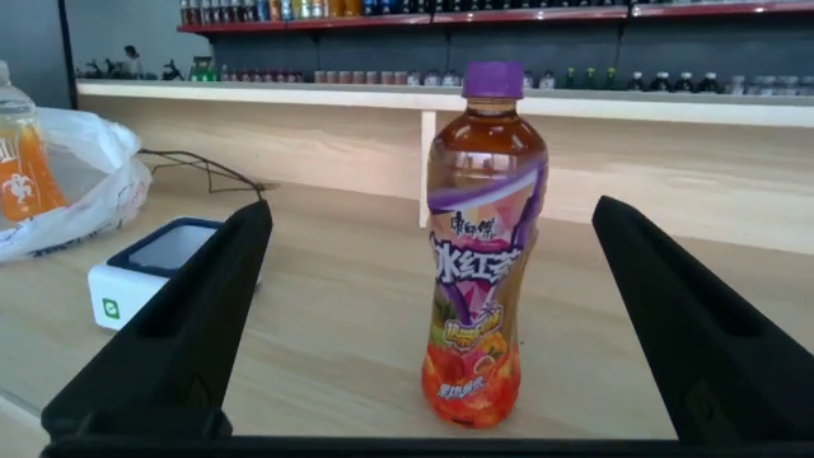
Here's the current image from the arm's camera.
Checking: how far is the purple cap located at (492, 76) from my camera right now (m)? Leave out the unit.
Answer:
0.196
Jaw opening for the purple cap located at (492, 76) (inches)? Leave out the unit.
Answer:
0.6
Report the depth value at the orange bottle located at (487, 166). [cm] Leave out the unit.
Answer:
19.8
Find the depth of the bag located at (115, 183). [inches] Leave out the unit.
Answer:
22.8
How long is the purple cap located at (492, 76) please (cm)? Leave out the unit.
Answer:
2.6
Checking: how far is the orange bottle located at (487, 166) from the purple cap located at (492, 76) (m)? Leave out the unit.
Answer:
0.041
